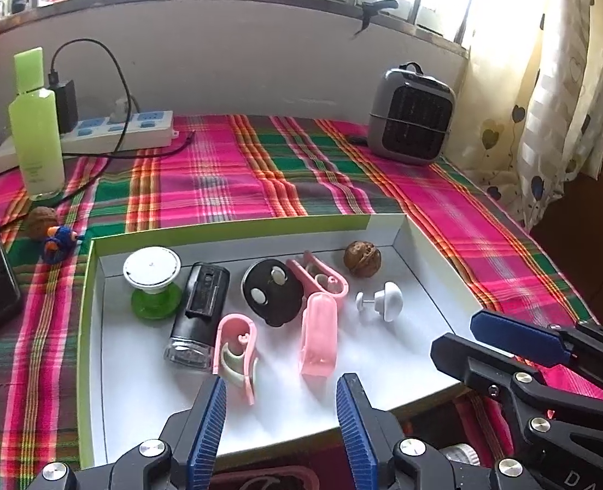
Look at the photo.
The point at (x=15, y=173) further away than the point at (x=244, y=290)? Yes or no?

Yes.

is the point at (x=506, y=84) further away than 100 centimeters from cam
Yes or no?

No.

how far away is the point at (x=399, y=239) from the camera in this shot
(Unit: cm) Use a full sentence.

The depth of the point at (x=399, y=239) is 28.2 centimeters.

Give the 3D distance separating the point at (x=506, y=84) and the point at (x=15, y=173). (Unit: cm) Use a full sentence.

A string stretched from the point at (x=506, y=84) to the point at (x=15, y=173) would measure 87.3 centimeters.

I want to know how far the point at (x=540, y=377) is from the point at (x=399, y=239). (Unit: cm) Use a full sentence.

The point at (x=399, y=239) lies at a distance from the point at (x=540, y=377) of about 19.0 centimeters.

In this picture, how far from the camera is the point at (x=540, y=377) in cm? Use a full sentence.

The distance from the camera to the point at (x=540, y=377) is 10.0 centimeters.

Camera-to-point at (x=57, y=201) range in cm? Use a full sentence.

From the lens, the point at (x=57, y=201) is about 26.3 centimeters away.

